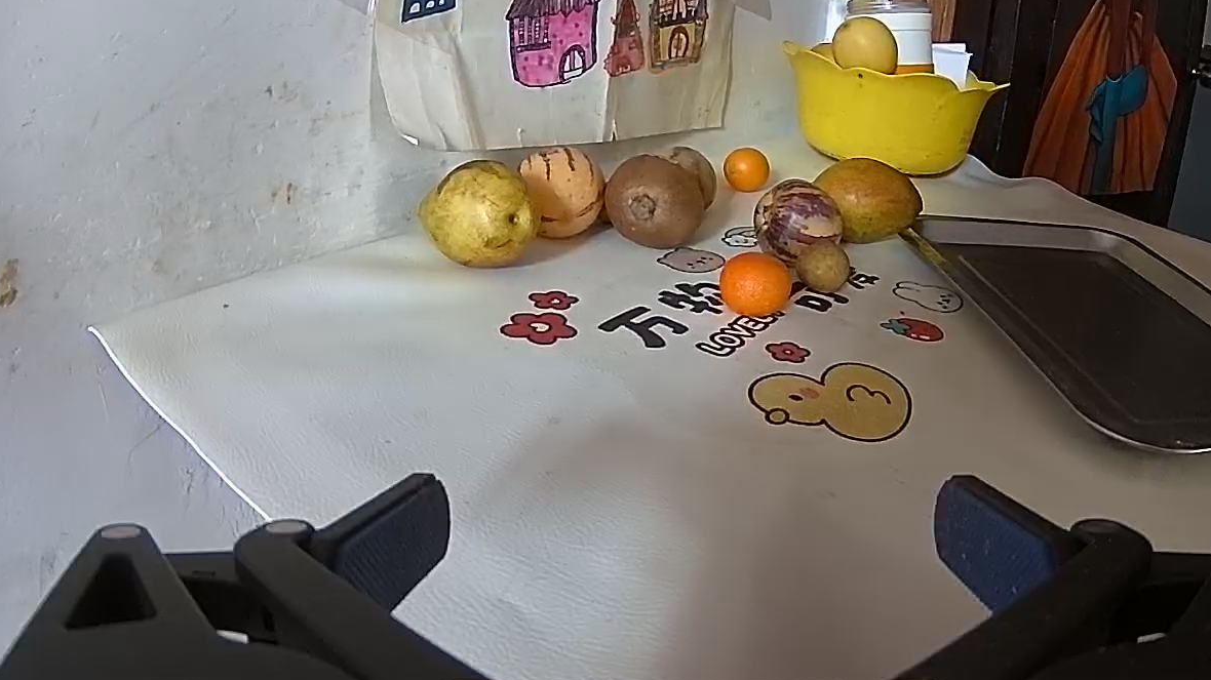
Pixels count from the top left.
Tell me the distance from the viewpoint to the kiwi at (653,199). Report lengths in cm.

approx. 39.9 centimetres

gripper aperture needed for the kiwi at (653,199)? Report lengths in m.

approx. 0.054 metres

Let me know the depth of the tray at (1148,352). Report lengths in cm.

approx. 35.9 centimetres

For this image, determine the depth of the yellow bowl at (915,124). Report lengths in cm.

approx. 63.0 centimetres

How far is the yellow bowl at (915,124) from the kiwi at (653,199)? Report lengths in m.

approx. 0.331 metres

